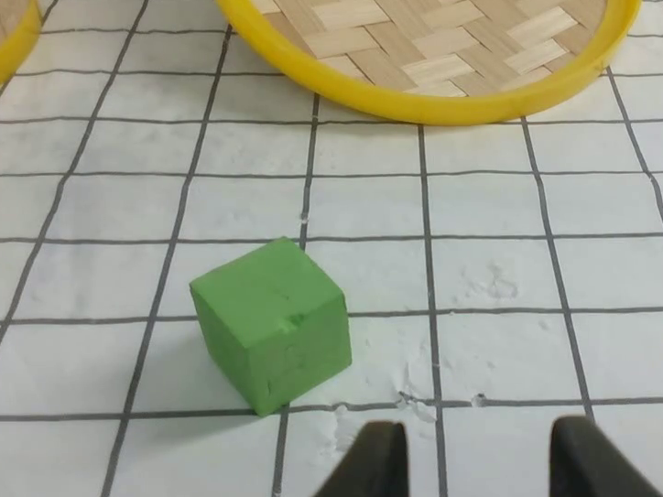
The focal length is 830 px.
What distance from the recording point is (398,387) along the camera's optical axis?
0.264 metres

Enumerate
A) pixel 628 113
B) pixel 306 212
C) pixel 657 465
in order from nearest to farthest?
pixel 657 465
pixel 306 212
pixel 628 113

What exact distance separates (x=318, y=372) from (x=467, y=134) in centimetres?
15.2

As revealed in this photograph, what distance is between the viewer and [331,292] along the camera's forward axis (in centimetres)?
24.8

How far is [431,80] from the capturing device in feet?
1.265

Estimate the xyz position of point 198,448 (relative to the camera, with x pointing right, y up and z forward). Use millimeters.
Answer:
(-39, -60, 254)

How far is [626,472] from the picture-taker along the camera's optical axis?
0.307 feet

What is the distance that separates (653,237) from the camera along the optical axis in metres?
0.309

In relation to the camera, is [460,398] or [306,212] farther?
[306,212]

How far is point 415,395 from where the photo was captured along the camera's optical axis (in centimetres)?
26.1

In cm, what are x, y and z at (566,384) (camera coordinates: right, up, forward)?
(7.5, -4.4, 26.0)

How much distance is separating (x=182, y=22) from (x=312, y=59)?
113mm

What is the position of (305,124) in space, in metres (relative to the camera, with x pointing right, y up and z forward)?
(-0.011, 0.055, 0.378)

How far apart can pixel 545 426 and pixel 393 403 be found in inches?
1.88

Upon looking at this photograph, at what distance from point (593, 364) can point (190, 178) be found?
7.09 inches

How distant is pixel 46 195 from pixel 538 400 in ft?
0.690

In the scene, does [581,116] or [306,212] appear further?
[581,116]

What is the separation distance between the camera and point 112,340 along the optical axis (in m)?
0.288

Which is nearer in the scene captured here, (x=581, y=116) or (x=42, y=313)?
(x=42, y=313)

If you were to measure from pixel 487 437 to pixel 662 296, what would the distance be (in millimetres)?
90

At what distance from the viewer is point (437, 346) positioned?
27.6 cm

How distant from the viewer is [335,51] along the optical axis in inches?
15.30

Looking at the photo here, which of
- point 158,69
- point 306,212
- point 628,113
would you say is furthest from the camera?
point 158,69
